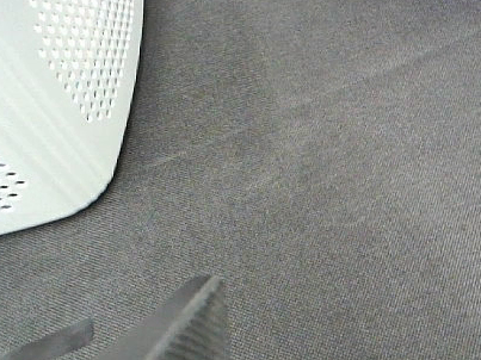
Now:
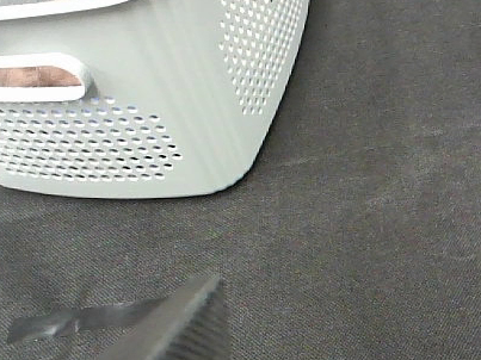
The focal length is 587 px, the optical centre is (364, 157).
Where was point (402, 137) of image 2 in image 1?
[272, 113]
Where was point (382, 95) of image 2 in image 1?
[242, 73]
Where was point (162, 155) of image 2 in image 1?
[3, 186]
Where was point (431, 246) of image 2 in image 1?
[320, 218]
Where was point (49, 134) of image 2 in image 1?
out of view
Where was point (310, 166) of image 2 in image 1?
[180, 161]
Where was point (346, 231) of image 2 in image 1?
[231, 222]
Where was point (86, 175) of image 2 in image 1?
out of view
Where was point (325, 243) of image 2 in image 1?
[210, 240]
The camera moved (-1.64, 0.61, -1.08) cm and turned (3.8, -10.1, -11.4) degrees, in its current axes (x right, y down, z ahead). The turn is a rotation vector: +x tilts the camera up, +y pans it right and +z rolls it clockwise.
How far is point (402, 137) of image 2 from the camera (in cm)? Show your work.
In image 1: (272, 113)
Lens distortion: small
With the camera's turn undone = (272, 113) rotated by (-3.8, 10.1, 11.4) degrees = (382, 145)
Disparity in x = 382 - 402 = -20 px
Pixels from centre = 382 - 364 = 18 px
Depth = (focal length * move right - pixels from centre * move ahead) / disparity = (587 * (-1.64) - 18 * (-1.08)) / (-20) = (-962.68 - (-19.44)) / (-20) = -943.24 / (-20) = 47.2 cm
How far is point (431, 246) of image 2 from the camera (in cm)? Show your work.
In image 1: (320, 218)
Lens distortion: small
With the camera's turn undone = (320, 218) rotated by (-3.8, 10.1, 11.4) degrees = (408, 258)
Disparity in x = 408 - 431 = -23 px
Pixels from centre = 408 - 364 = 44 px
Depth = (focal length * move right - pixels from centre * move ahead) / disparity = (587 * (-1.64) - 44 * (-1.08)) / (-23) = (-962.68 - (-47.52)) / (-23) = -915.16 / (-23) = 39.8 cm
